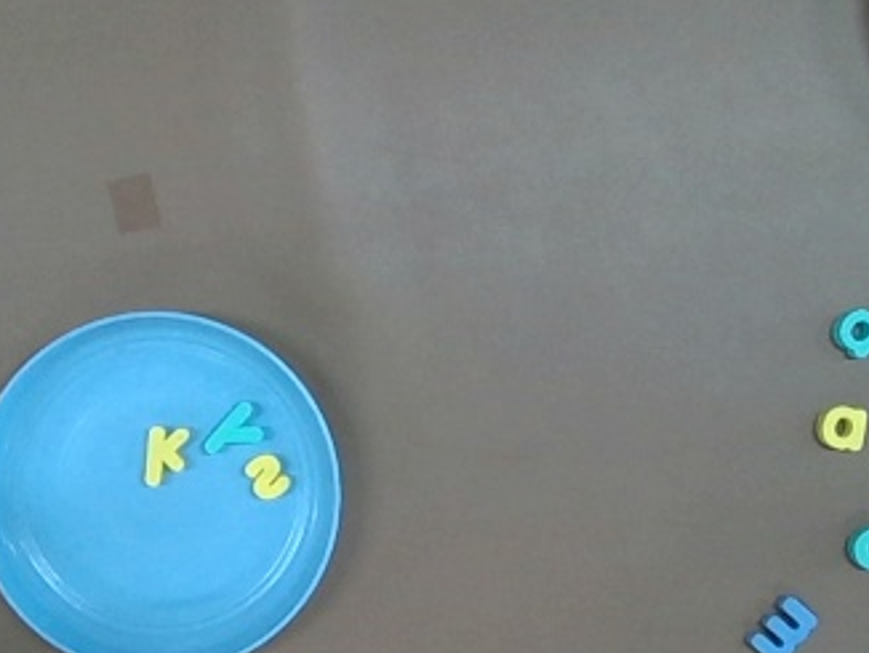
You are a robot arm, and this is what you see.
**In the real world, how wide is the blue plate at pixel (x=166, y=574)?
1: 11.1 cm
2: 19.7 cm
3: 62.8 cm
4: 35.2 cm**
2

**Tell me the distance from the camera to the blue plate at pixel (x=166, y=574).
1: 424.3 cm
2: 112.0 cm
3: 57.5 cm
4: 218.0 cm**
3

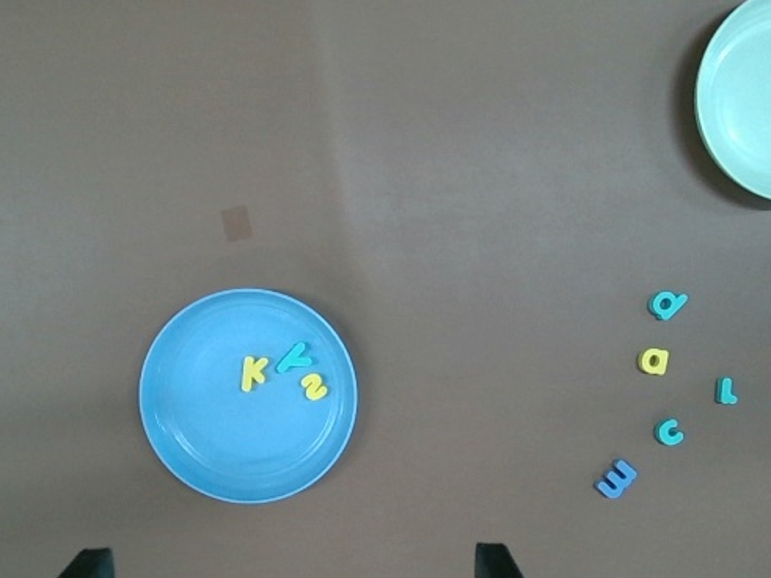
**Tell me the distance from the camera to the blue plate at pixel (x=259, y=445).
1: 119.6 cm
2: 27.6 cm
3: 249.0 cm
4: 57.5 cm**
4

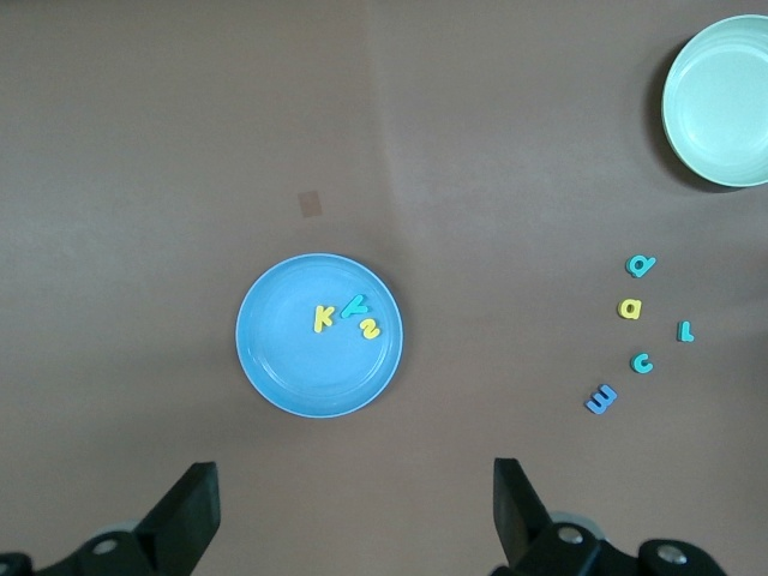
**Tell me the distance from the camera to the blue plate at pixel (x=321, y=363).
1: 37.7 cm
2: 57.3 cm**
2

